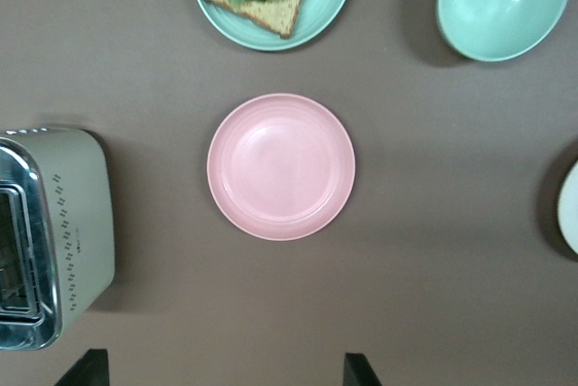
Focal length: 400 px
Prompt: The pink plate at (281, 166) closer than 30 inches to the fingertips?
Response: Yes.

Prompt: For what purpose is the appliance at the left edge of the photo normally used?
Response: It is normally used for toasting slices of bread.

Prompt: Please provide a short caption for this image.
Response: Tableware and a kitchen appliance rest on a plain grey-brown surface, viewed from above.

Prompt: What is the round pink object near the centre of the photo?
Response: A pink plate

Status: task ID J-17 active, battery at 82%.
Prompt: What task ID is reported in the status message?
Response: J-17

